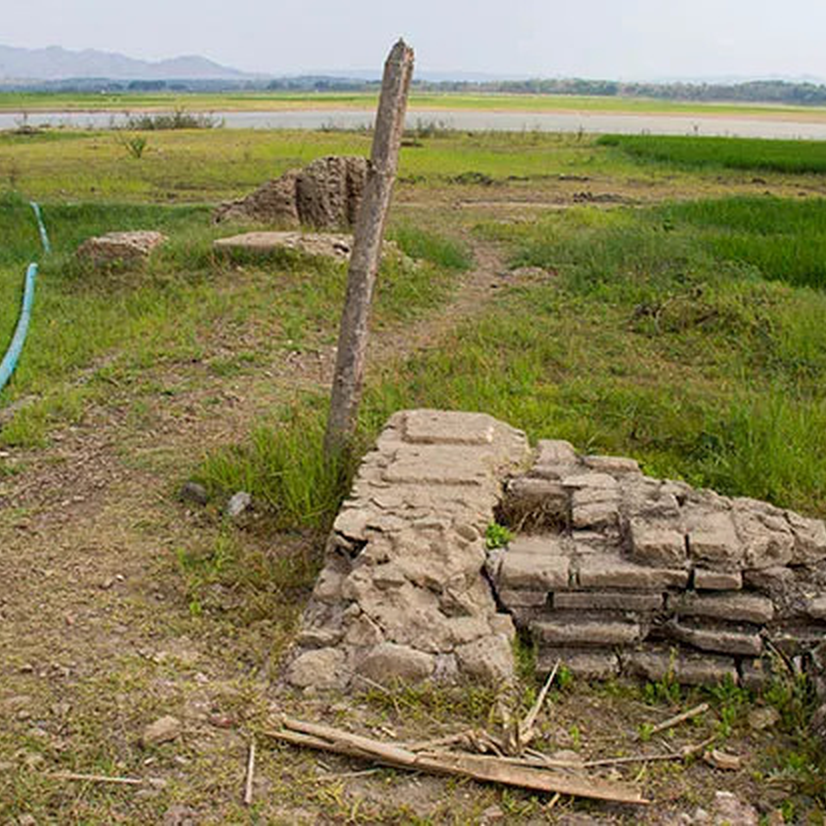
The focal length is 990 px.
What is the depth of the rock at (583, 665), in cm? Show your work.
Edge pixels: (535, 661), (619, 664)
True span ~ 26.4 cm
Apparent span = sqrt((619 - 535)**2 + (664 - 661)**2) = 84 px
Distance = focal length * true span / apparent span = 990 * 26.4 / 84 = 311.1 cm
